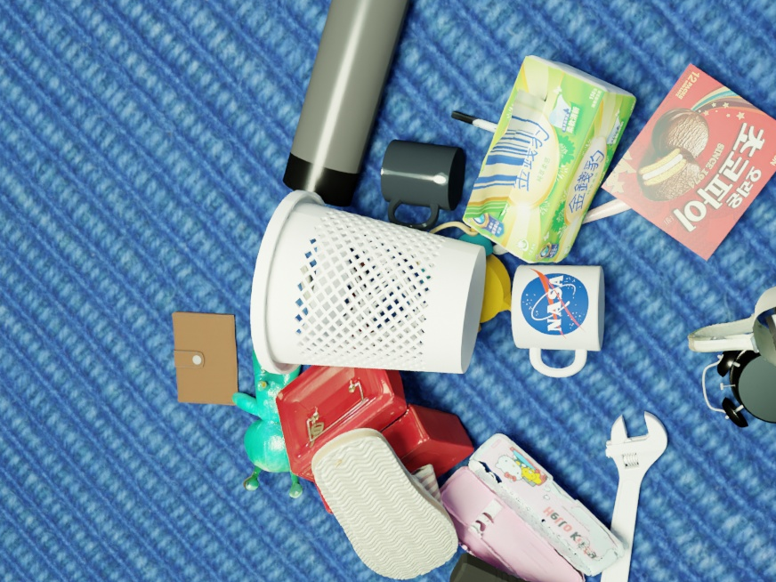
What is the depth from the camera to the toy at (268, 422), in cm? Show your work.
Edges: (254, 353), (256, 488)
Physical size across the view ≈ 16.8 cm
Size in the image = √((256 - 254)² + (488 - 353)²) = 135 px
Focal length ≈ 820 px
Distance from the camera = focal length × physical size / size in the image = 820 × 16.8 / 135 = 102.0 cm
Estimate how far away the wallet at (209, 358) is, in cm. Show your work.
Edges: (203, 313), (207, 404)
Physical size across the view ≈ 11.8 cm
Size in the image = √((207 - 203)² + (404 - 313)²) = 91 px
Distance from the camera = focal length × physical size / size in the image = 820 × 11.8 / 91 = 106.3 cm
